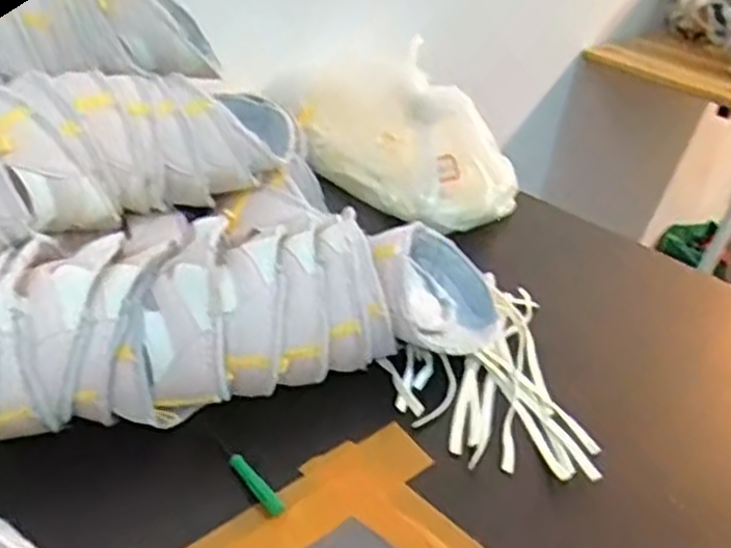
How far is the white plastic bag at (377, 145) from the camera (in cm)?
83.1
